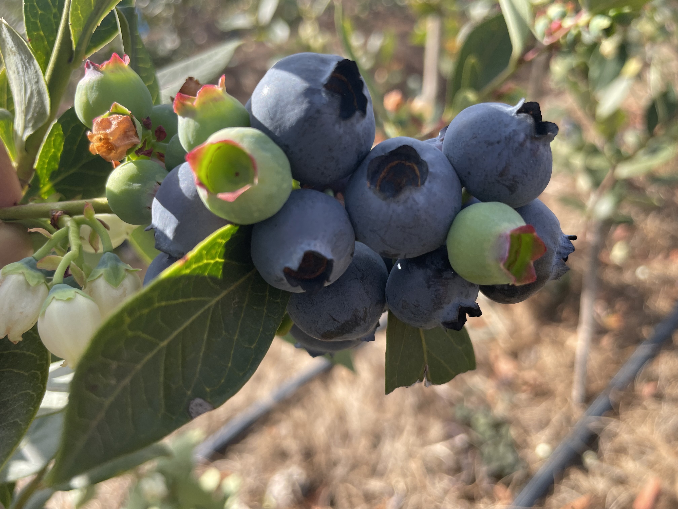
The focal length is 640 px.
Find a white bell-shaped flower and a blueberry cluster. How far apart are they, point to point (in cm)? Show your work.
White bell-shaped flower: pixel (68, 323), depth: about 9.2 cm
Blueberry cluster: pixel (365, 202), depth: about 8.3 cm
Offset across the image: about 4.5 cm
Depth offset = 9.2 - 8.3 = 0.9 cm
Straight-line distance = sqrt(offset across the image^2 + depth offset^2) = sqrt(4.5^2 + 0.9^2) = 4.6 cm
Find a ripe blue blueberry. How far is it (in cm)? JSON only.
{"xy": [316, 115], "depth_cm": 8.2}
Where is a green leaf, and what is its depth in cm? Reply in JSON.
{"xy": [170, 353], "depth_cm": 8.3}
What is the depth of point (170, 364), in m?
0.083
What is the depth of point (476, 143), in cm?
8.6
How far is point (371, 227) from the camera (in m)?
0.083
